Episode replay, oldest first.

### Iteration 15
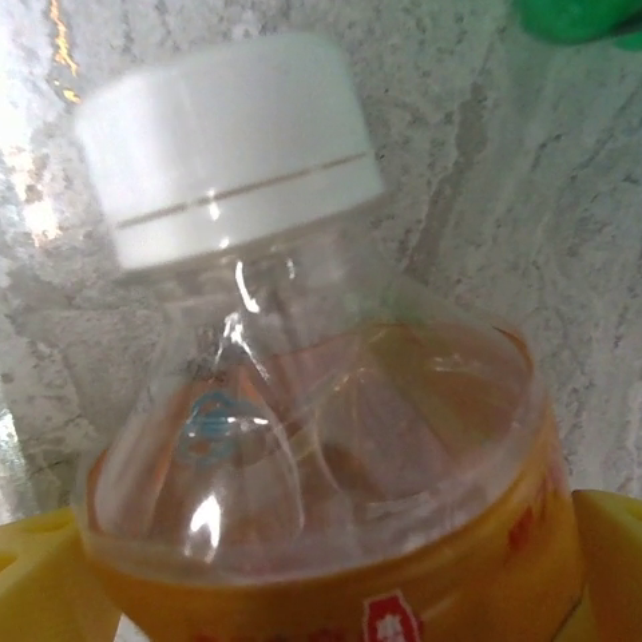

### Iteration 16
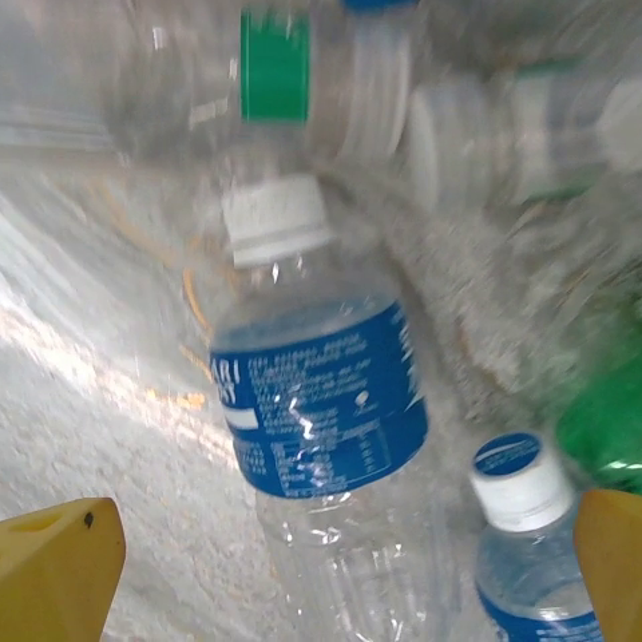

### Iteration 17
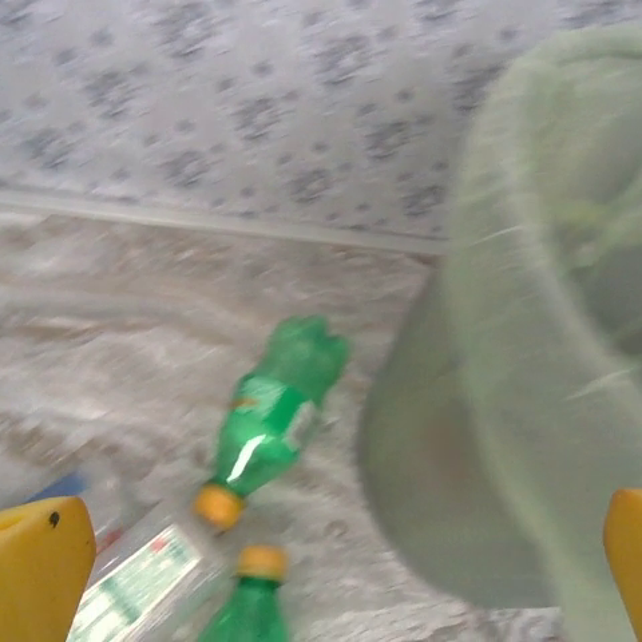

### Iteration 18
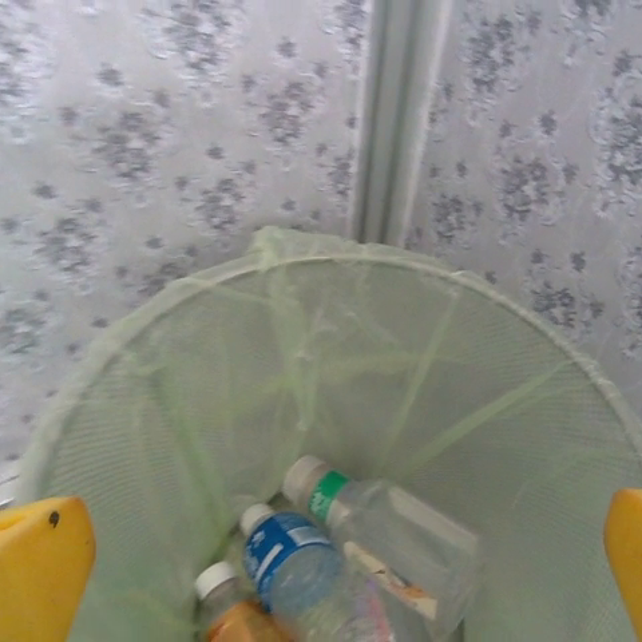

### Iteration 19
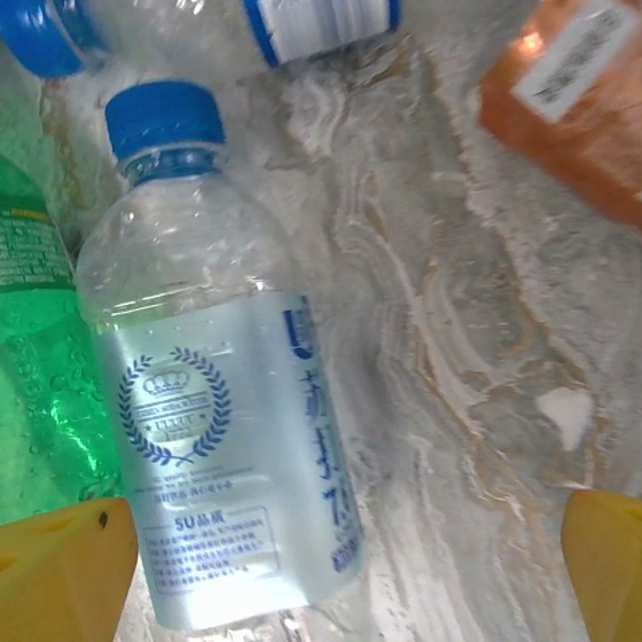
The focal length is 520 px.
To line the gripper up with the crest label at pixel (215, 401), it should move 0.032 m to the left and 0.001 m up.
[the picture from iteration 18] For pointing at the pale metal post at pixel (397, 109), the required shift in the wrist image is up.
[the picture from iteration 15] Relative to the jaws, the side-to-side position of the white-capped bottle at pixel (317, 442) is 0.005 m to the left.
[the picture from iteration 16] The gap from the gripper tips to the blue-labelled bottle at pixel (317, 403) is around 0.049 m.
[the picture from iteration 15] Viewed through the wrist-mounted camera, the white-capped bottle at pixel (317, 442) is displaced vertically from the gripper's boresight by 0.027 m up.
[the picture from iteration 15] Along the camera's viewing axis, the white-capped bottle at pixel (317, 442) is 0.070 m out.
